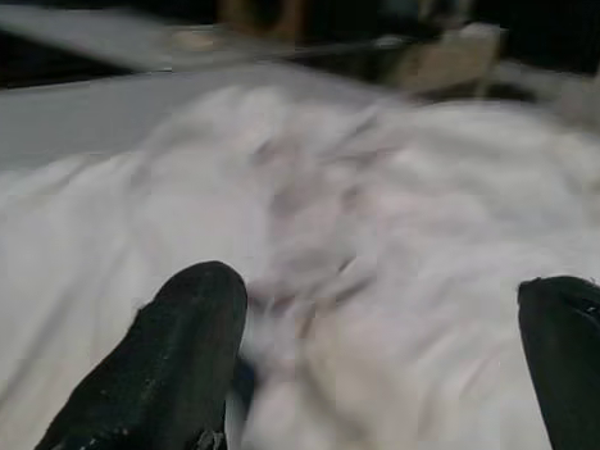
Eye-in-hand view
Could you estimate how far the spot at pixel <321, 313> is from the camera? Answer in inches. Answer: 9.9
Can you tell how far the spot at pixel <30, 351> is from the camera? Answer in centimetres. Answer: 18.4
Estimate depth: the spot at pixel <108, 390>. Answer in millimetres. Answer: 63
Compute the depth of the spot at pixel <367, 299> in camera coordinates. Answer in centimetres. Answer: 26.7
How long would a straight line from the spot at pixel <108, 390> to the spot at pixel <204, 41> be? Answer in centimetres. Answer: 87.9
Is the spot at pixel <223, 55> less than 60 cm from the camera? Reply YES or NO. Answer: NO.
